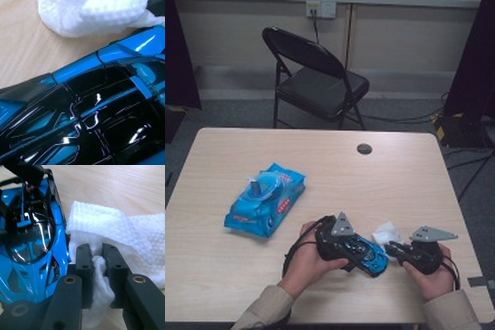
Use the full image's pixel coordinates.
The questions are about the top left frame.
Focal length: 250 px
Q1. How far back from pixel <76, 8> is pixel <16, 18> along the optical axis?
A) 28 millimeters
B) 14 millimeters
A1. A

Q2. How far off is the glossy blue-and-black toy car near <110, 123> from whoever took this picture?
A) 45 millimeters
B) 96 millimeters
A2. B

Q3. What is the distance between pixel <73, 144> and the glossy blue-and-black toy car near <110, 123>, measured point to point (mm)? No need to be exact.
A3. 16 millimeters

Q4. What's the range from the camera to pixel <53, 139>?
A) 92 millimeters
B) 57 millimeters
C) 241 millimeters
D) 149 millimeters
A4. A

